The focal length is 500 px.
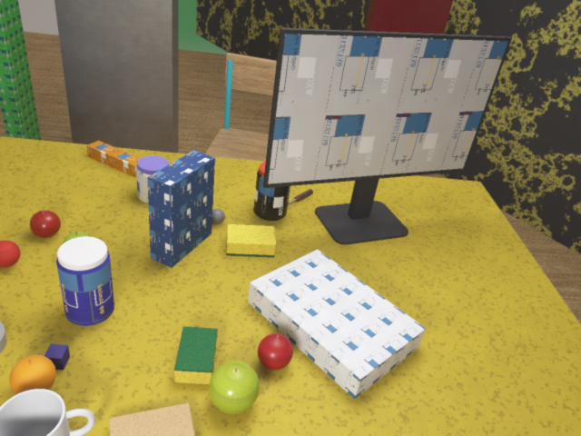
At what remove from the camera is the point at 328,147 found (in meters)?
1.17

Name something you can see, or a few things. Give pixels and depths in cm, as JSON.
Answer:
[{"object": "ball", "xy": [8, 253], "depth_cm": 101.8}, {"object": "cube", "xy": [58, 355], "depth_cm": 84.5}, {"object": "box", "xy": [336, 320], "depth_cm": 96.1}]

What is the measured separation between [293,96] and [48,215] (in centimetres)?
60.4

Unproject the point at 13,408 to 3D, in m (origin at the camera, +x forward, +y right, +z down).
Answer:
(0.718, -0.397, 0.272)

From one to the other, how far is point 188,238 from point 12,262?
0.36 meters

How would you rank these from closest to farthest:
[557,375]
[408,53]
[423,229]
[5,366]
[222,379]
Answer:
[222,379] < [5,366] < [557,375] < [408,53] < [423,229]

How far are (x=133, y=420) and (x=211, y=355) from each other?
163 mm

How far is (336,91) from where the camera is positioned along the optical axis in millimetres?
1096

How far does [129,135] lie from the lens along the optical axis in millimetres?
2280

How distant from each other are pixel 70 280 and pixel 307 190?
0.73 metres

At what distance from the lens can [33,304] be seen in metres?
0.97

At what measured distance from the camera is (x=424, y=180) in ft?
5.29

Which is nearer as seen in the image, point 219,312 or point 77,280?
point 77,280

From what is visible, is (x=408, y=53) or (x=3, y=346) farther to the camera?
(x=408, y=53)

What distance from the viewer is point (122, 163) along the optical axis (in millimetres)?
1404

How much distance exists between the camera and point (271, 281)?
103.1 cm

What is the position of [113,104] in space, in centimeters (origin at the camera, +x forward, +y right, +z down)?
(219.6, -77.8, -49.5)

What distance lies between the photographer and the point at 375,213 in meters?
1.39
